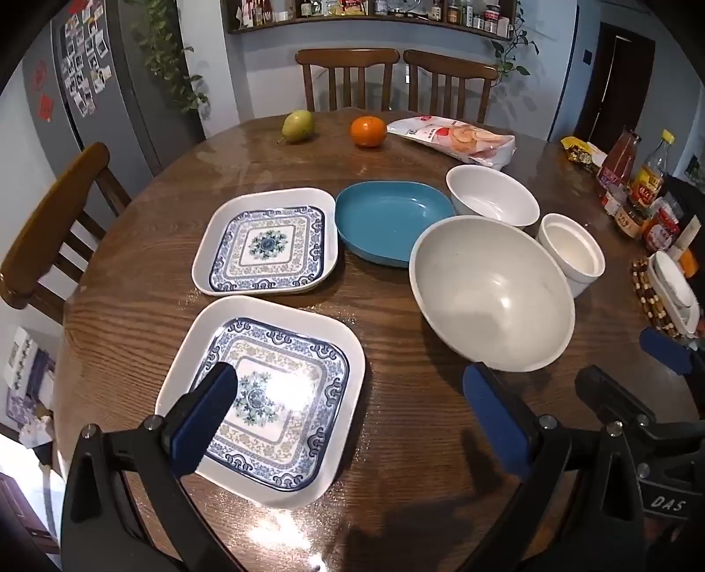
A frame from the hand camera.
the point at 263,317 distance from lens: 220 millimeters
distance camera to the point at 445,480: 149 millimeters
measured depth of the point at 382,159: 389 millimeters
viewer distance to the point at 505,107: 1057 millimeters
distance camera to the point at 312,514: 136 millimeters
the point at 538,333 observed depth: 186 millimeters
